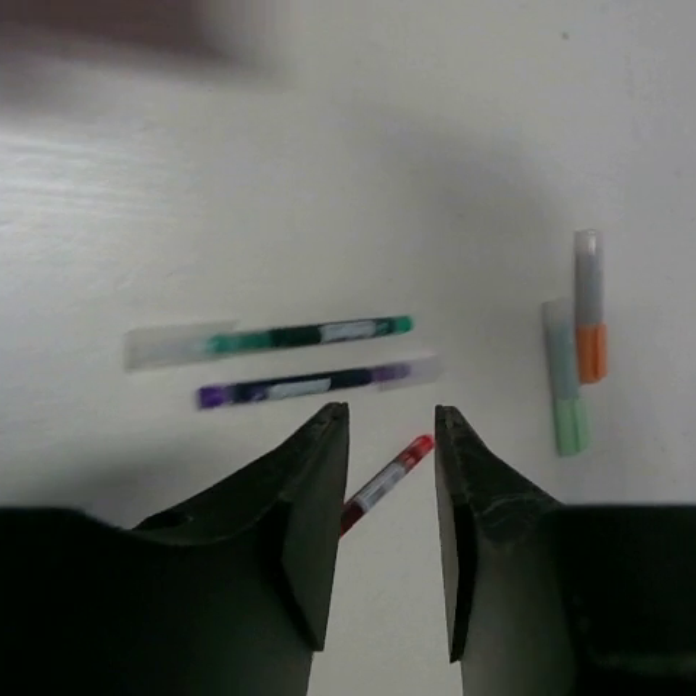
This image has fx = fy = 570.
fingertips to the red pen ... 157 millimetres
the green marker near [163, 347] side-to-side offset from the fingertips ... left: 90 millimetres
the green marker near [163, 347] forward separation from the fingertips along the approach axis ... 57 millimetres
